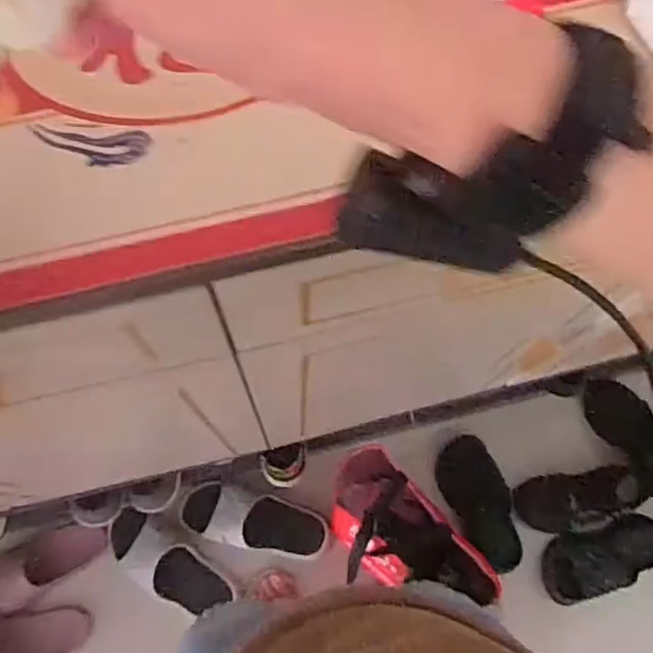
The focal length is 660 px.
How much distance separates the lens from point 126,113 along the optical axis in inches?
14.12

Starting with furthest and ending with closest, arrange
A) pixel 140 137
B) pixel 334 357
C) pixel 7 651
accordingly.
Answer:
pixel 7 651 → pixel 334 357 → pixel 140 137

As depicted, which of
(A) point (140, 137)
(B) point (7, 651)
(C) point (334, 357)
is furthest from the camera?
(B) point (7, 651)

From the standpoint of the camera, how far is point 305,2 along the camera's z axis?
0.523 ft

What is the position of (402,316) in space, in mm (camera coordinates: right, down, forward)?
(124, -17, 1084)

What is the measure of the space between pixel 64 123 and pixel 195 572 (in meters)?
1.055

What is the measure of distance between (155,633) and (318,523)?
35.2 centimetres

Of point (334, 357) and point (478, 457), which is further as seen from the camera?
point (478, 457)

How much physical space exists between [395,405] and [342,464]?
146 millimetres

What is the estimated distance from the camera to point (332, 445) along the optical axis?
1.174m

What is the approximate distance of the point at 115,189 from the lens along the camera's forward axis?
33.4 cm

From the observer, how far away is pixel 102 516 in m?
1.178

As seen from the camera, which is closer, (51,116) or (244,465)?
(51,116)

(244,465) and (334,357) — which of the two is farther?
(244,465)

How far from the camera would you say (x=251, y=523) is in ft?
4.072

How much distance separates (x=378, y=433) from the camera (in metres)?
1.129

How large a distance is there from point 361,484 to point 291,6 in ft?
3.432

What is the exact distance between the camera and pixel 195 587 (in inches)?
48.23

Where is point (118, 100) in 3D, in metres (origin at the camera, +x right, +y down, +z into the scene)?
(-0.116, -0.125, 0.356)

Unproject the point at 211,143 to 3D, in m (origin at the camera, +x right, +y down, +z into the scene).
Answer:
(-0.061, -0.097, 0.343)

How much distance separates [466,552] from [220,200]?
2.841ft

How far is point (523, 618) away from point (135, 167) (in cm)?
116.9

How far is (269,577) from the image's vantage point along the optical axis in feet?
4.068
